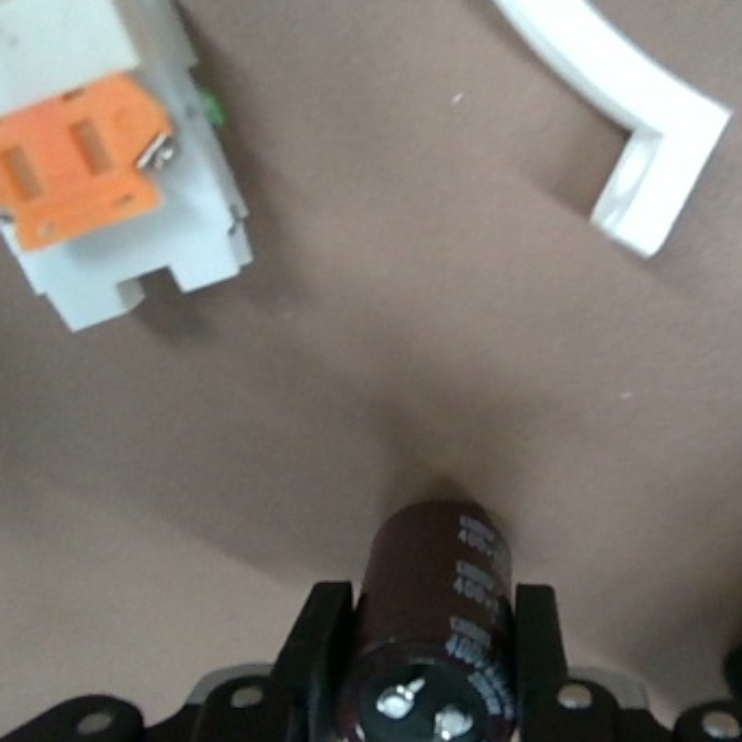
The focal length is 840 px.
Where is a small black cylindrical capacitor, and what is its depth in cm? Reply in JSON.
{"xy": [426, 699], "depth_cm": 13.4}
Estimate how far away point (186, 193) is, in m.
0.132
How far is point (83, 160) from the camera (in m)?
0.126
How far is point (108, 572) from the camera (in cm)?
18.1
